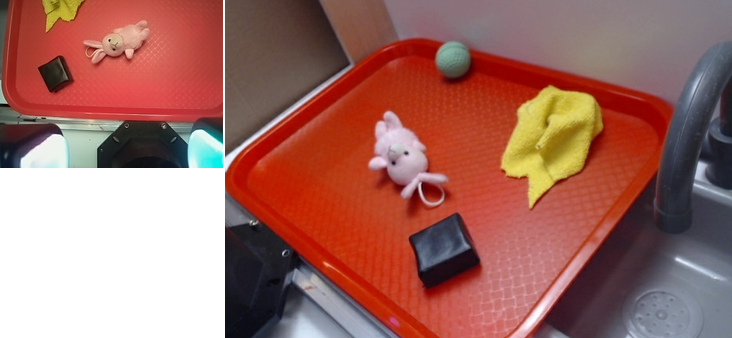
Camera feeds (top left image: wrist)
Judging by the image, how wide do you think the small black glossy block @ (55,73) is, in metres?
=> 0.042
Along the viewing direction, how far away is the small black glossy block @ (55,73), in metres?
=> 0.260
